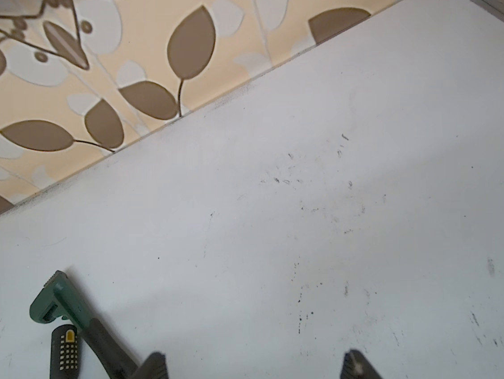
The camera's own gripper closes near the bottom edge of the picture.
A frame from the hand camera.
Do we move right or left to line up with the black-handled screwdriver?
left
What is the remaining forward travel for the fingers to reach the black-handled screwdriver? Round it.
0.19 m
